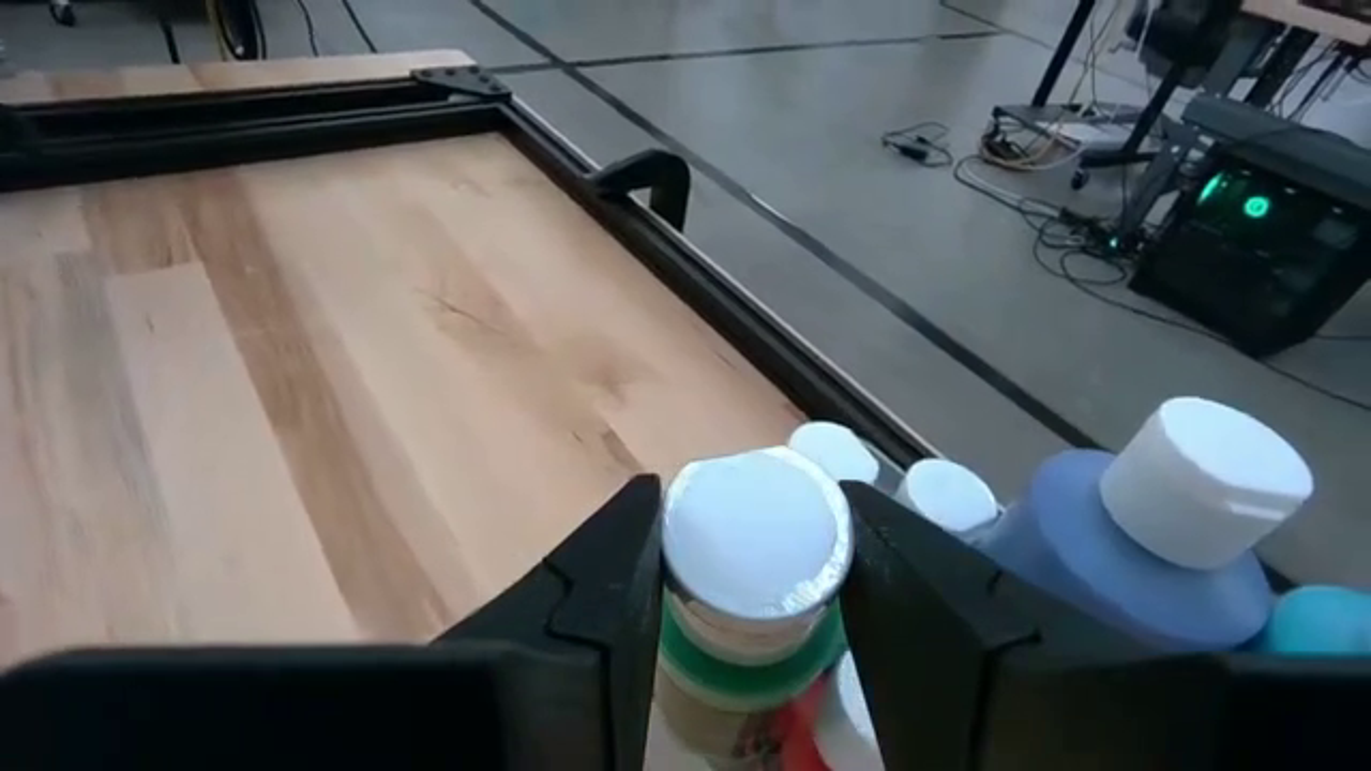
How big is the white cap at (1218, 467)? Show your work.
Physical span ≈ 3.1 cm
Edges: (1143, 543), (1261, 425)
Span in the image = √((1261 - 1143)² + (543 - 425)²) = 167 px
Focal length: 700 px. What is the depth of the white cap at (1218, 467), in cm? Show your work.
Depth = focal length · physical span / span in the image = 700 · 3.1 / 167 = 13.0 cm
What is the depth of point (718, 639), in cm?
9.7
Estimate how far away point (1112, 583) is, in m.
0.134
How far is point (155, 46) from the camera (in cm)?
252.4
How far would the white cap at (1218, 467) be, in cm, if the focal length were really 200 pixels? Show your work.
Depth = focal length · physical span / span in the image = 200 · 3.1 / 167 = 3.7 cm
